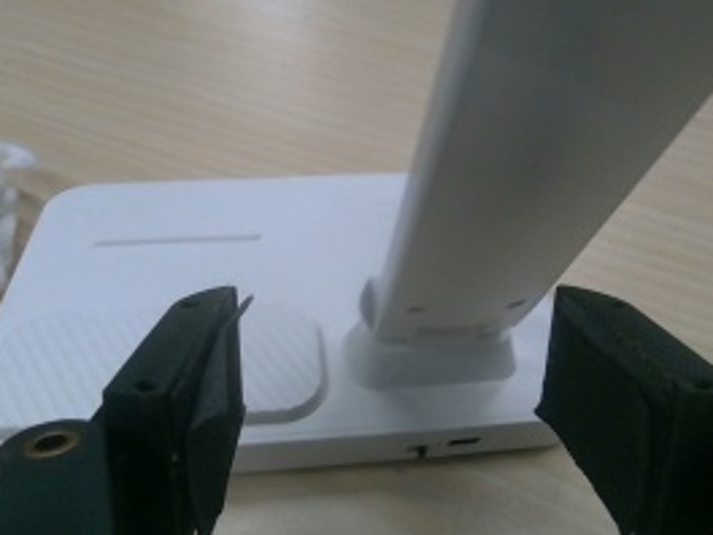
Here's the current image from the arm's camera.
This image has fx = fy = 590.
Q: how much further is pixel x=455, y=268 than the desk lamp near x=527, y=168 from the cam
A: 2.6 cm
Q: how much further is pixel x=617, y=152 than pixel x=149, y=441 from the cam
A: 2.2 cm
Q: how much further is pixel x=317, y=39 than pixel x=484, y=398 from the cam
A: 20.7 cm
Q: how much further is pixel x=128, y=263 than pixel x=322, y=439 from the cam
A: 4.4 cm
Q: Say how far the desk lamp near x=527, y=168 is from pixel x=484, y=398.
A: 8.3 cm
